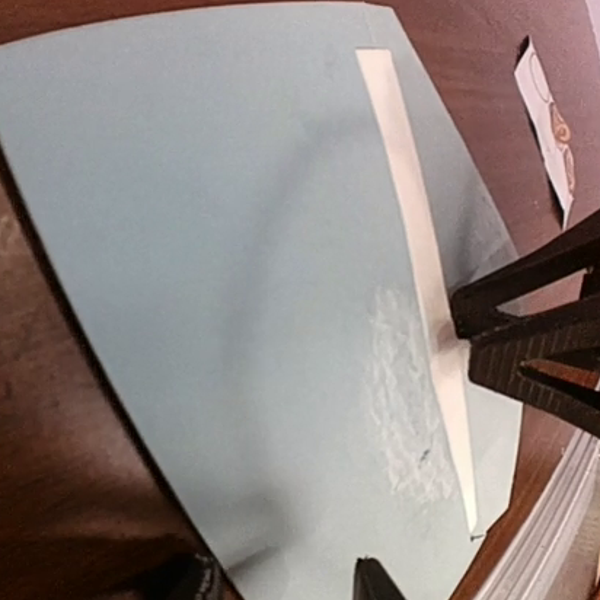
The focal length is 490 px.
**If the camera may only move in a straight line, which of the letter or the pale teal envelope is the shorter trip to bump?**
the pale teal envelope

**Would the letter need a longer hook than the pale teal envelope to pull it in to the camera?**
yes

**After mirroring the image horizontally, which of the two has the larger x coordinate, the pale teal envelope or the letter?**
the pale teal envelope

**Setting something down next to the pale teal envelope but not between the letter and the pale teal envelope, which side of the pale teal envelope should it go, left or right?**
left

